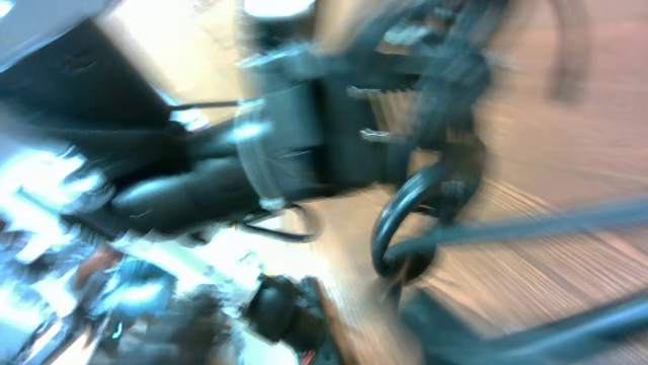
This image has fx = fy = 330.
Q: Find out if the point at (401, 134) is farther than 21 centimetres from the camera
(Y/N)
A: N
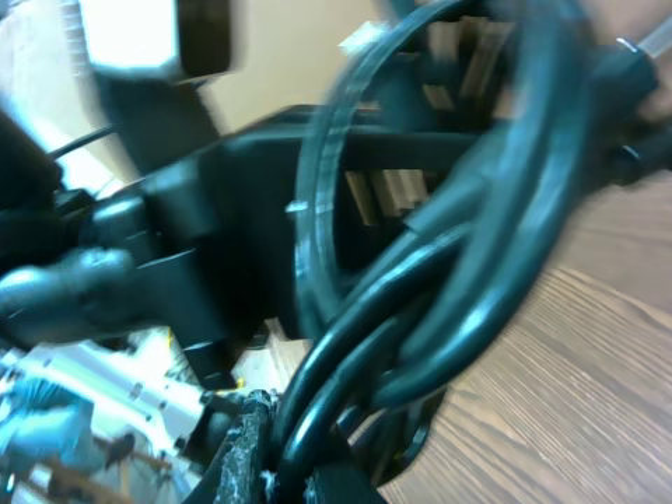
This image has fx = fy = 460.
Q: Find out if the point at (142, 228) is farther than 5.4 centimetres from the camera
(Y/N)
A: Y
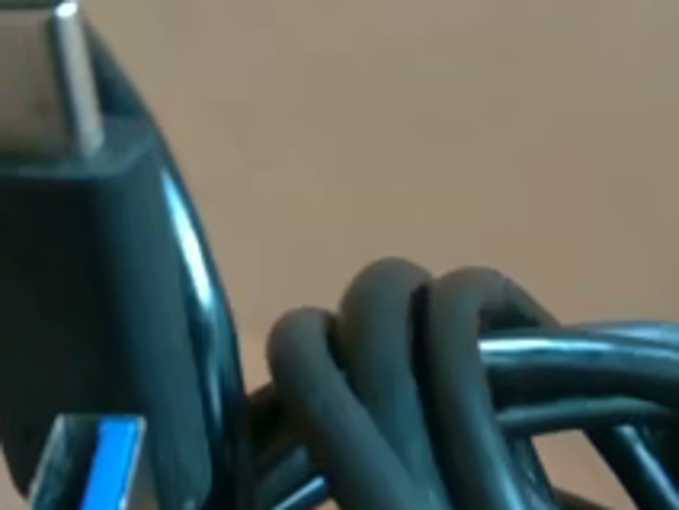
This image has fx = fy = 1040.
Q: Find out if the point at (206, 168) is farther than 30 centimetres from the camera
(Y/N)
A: Y
